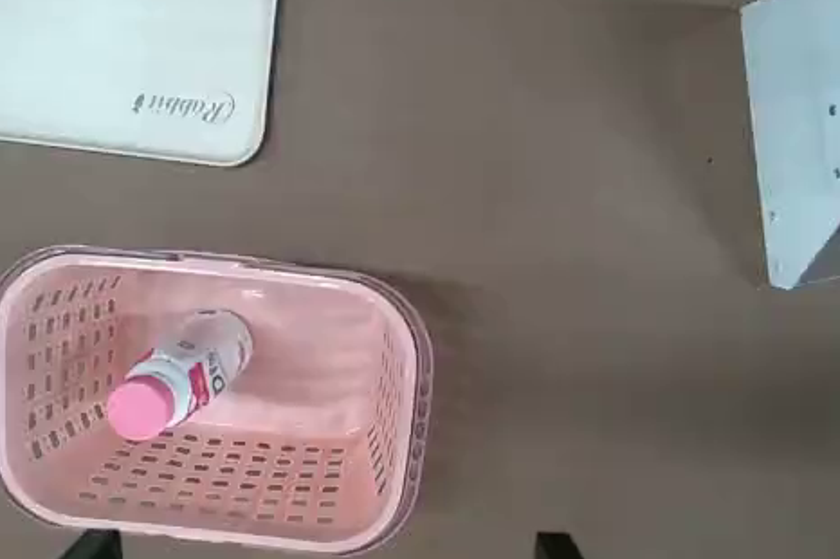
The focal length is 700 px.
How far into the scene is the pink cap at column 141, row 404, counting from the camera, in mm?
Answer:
Relative to the camera, the pink cap at column 141, row 404 sits at a depth of 432 millimetres.
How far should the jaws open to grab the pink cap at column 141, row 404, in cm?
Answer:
The estimated width of the pink cap at column 141, row 404 is 4.2 centimetres.
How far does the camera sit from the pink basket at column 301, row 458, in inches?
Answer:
Along the camera's viewing axis, the pink basket at column 301, row 458 is 23.9 inches out.
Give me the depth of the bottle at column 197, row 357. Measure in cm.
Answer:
The range from the camera to the bottle at column 197, row 357 is 49.4 centimetres.
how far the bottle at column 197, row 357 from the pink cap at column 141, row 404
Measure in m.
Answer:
As the crow flies, the bottle at column 197, row 357 to the pink cap at column 141, row 404 is 0.069 metres.
